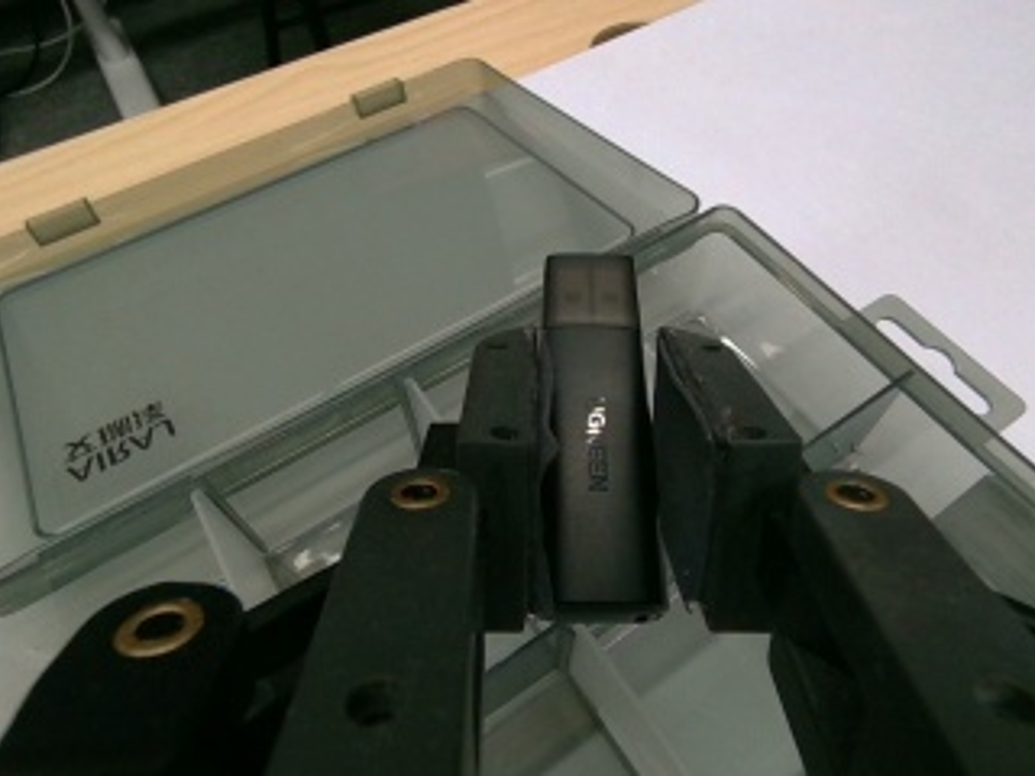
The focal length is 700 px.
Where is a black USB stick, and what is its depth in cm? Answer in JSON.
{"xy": [599, 486], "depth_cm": 9.0}
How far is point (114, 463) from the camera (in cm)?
17.0
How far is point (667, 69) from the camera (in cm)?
28.5
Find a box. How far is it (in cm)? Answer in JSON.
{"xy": [198, 344], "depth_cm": 20.3}
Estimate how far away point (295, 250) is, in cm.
22.4
